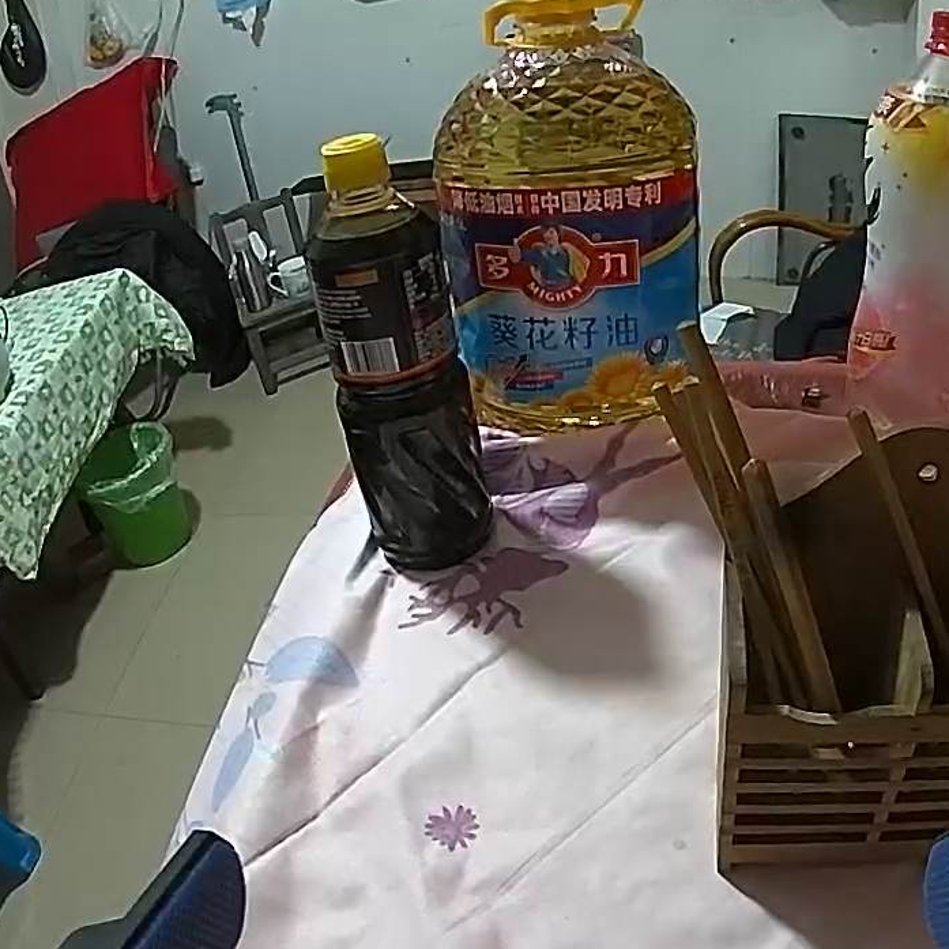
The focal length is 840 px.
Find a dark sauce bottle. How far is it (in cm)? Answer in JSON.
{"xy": [376, 249], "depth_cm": 38.8}
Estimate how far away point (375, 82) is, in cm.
209.8
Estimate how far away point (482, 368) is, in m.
0.53
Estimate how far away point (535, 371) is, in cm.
51.9
